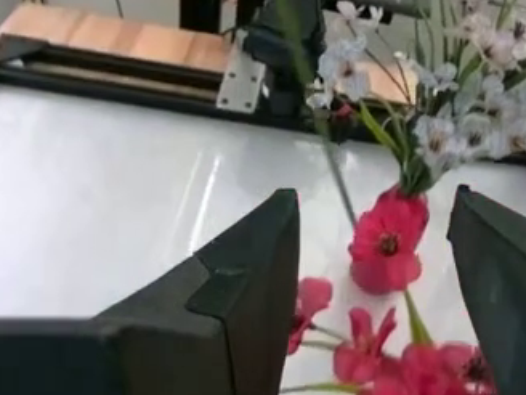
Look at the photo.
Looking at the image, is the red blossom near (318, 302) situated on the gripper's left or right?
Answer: Left.
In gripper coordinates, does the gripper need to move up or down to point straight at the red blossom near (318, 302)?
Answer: Down.
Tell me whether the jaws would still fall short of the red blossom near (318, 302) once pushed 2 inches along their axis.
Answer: Yes.
